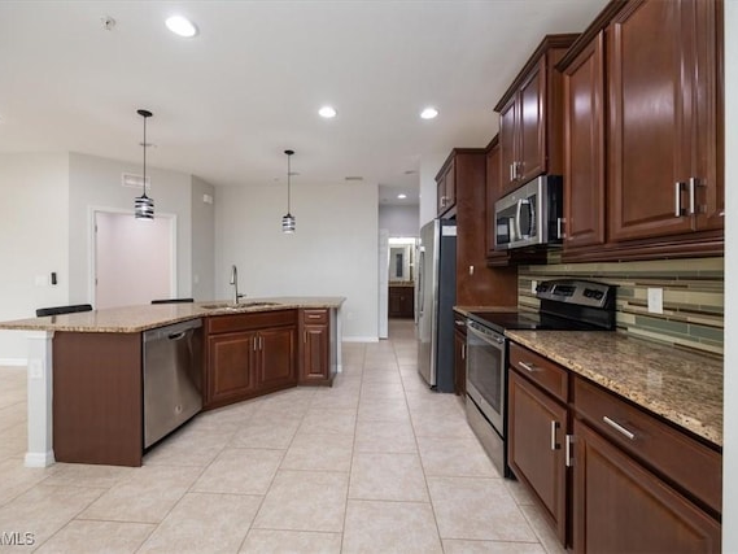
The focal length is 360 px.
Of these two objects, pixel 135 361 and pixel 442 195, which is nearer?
pixel 135 361

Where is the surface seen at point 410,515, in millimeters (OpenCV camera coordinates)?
(211, 1231, 1841)

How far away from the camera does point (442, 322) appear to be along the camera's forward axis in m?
3.64

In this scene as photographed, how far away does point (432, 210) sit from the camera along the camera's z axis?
4.72 meters

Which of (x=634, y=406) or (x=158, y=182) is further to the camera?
(x=158, y=182)

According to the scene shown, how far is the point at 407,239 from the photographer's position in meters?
8.92

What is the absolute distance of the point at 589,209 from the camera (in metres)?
1.75

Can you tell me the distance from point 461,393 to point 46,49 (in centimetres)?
418

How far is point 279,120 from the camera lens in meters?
3.56

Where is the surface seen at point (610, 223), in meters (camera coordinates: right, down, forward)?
(1.07, -0.24, 1.61)

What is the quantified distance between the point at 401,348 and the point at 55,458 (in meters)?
4.49

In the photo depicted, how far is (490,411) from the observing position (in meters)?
2.36

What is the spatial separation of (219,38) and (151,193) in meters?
3.73

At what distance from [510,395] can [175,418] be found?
2.39m

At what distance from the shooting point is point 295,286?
642 centimetres

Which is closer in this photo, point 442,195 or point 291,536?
point 291,536

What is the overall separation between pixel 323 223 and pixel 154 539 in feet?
17.1

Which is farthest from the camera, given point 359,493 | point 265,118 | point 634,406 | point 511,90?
point 265,118

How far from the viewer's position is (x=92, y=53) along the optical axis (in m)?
2.39

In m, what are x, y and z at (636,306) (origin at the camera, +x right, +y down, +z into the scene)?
(1.39, 0.16, 1.89)

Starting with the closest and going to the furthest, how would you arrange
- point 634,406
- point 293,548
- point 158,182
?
1. point 634,406
2. point 293,548
3. point 158,182

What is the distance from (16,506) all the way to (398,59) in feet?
11.6

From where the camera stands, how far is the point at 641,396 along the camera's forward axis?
1019 millimetres
